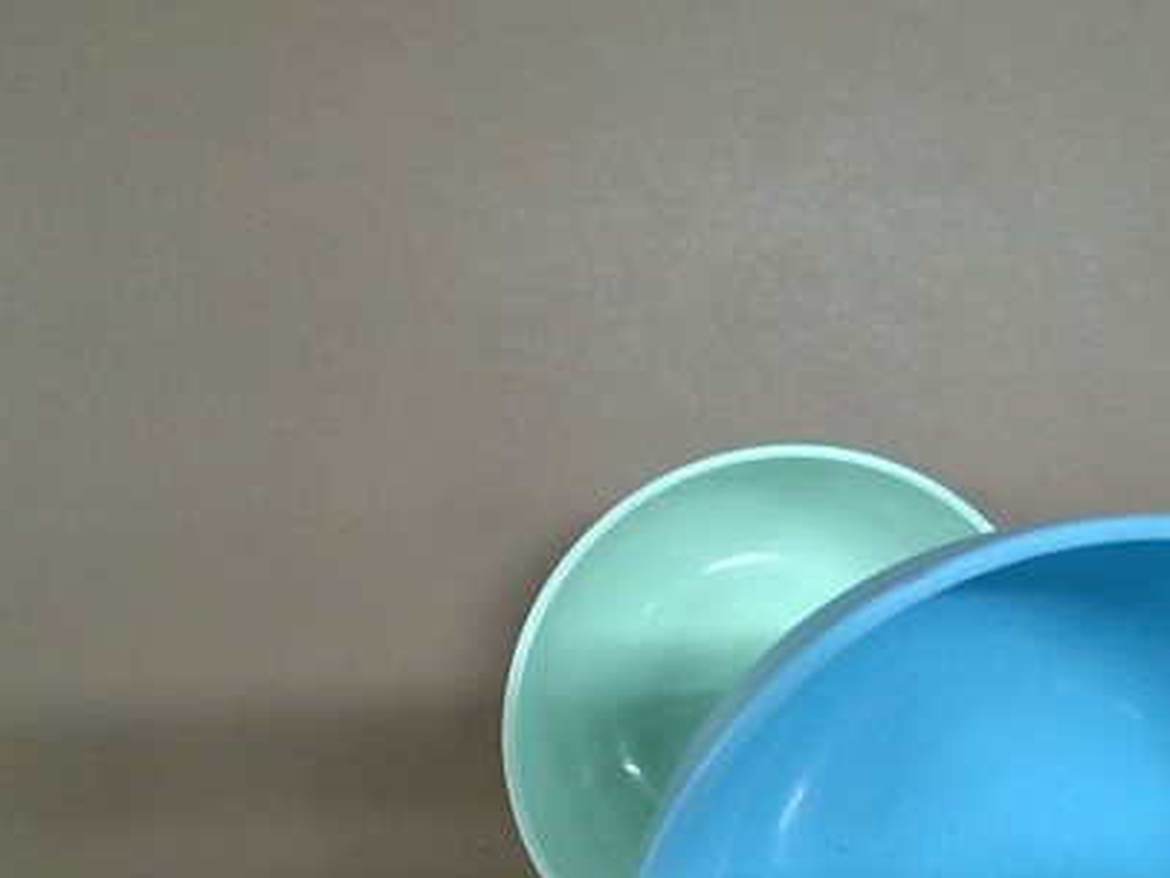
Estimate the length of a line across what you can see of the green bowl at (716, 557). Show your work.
True size ≈ 11.5 cm
Edges: (516, 813), (862, 453)
Size in pixels = sqrt((862 - 516)^2 + (813 - 453)^2) = 499 px
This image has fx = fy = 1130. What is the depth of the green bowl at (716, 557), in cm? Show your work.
Distance from the camera = focal length * true size / size in pixels = 1130 * 11.5 / 499 = 26.0 cm
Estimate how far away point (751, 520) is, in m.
0.28
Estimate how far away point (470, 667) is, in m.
0.31
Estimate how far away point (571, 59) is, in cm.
29.3
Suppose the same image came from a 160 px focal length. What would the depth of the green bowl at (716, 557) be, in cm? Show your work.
Distance from the camera = focal length * true size / size in pixels = 160 * 11.5 / 499 = 3.7 cm
